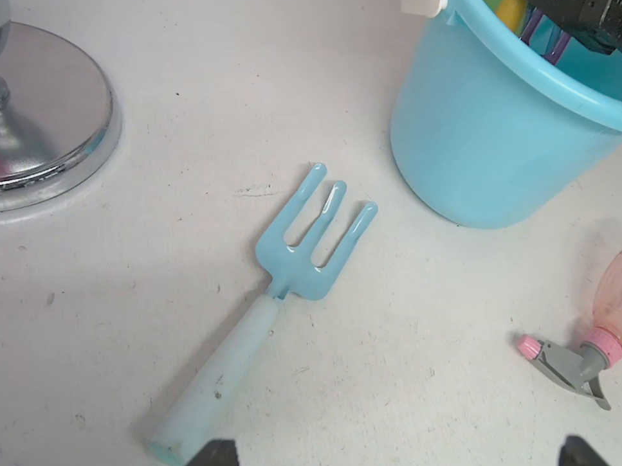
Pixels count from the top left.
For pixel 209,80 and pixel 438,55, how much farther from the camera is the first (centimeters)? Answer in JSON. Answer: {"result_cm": 11.0}
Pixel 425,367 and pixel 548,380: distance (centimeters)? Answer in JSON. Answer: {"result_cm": 11.4}
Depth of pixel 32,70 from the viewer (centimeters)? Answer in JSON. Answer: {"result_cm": 33.4}
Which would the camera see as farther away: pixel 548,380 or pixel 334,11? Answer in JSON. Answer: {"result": "pixel 334,11"}
